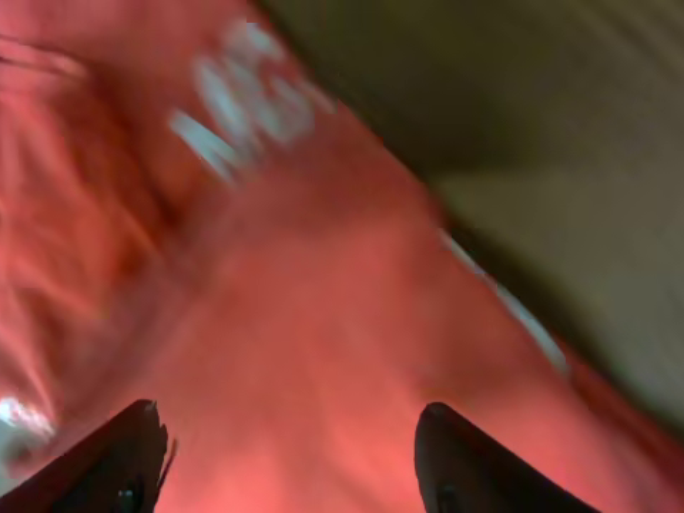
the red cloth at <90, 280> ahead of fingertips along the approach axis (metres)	0.088
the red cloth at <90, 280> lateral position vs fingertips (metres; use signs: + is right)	-0.078
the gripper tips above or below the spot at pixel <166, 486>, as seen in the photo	above
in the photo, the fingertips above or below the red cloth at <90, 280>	below
